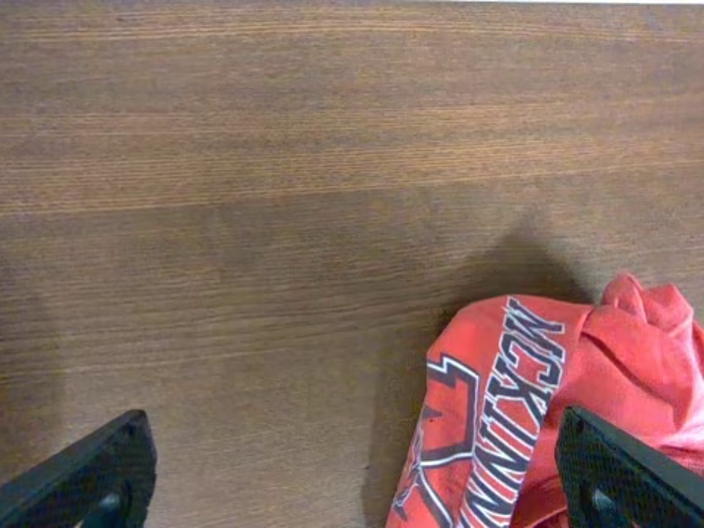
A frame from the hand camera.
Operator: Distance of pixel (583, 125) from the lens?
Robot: 0.385 m
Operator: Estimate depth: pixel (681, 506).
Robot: 0.060 m
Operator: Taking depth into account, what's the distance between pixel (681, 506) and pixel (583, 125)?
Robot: 0.385 m
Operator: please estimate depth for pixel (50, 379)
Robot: 0.298 m
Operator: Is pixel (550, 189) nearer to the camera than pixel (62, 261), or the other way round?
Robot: Pixel (62, 261)
